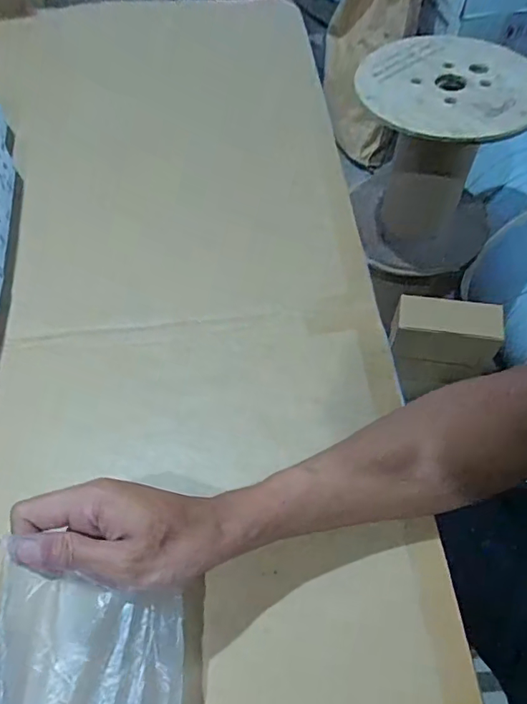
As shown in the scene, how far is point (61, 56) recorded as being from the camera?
85.2 centimetres

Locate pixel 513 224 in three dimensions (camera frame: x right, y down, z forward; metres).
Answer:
(0.557, -0.248, 1.248)

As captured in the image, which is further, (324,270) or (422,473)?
(324,270)

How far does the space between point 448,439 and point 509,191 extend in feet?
3.813

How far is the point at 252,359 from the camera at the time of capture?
467 millimetres

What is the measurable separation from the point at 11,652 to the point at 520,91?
118.7 cm

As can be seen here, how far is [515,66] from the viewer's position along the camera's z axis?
113.6 centimetres

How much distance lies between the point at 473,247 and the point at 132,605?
1227mm

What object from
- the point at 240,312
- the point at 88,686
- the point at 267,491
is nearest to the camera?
the point at 88,686

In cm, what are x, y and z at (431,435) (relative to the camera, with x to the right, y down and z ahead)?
(10.9, 6.1, 32.7)

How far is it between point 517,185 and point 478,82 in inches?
13.61

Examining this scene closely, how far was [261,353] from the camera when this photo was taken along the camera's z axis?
18.57 inches

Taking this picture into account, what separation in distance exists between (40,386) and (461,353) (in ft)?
3.001

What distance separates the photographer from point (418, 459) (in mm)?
324

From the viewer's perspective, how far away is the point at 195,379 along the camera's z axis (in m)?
0.454

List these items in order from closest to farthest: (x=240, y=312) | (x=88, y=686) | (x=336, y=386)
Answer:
(x=88, y=686) → (x=336, y=386) → (x=240, y=312)

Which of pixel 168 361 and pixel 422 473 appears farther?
pixel 168 361

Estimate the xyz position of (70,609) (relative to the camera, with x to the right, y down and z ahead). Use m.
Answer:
(-0.109, 0.148, 0.254)

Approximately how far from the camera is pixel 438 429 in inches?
12.92

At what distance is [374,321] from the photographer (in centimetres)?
48.4

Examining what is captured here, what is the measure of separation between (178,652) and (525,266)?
1143 millimetres

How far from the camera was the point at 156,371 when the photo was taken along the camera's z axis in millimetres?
460

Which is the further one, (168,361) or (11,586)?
(168,361)
